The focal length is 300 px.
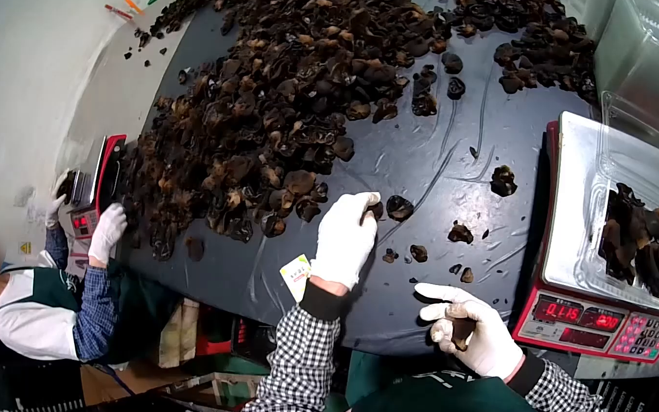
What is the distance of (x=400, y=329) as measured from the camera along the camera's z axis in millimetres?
407

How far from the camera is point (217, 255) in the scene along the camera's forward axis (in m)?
0.550

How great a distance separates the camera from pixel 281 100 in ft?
1.542

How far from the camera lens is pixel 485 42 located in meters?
0.451

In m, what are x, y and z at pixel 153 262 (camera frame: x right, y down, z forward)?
(-0.434, 0.127, 0.628)

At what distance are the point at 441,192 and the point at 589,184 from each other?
22.2 cm

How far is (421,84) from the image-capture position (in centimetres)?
46.1

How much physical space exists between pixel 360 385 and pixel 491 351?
232 mm

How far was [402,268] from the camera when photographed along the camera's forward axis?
1.389ft

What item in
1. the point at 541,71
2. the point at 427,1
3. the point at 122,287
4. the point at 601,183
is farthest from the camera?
the point at 122,287

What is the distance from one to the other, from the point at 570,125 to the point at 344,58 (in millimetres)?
360

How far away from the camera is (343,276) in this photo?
353mm

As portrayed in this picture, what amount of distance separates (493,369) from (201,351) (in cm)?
107.9

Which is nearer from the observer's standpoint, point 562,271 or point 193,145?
point 562,271

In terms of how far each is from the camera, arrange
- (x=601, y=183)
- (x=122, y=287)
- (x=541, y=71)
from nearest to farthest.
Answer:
(x=601, y=183) → (x=541, y=71) → (x=122, y=287)

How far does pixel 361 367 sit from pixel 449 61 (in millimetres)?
554

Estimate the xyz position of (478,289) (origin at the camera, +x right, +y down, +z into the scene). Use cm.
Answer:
(21.0, 11.6, 37.4)

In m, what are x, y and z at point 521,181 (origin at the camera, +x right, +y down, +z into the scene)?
(0.289, -0.043, 0.385)

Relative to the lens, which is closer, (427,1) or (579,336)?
(579,336)

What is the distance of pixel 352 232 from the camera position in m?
0.371

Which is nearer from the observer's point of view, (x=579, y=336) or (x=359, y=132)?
(x=579, y=336)

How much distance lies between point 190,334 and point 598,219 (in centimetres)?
116.0

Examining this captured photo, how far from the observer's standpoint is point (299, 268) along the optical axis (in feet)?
1.581
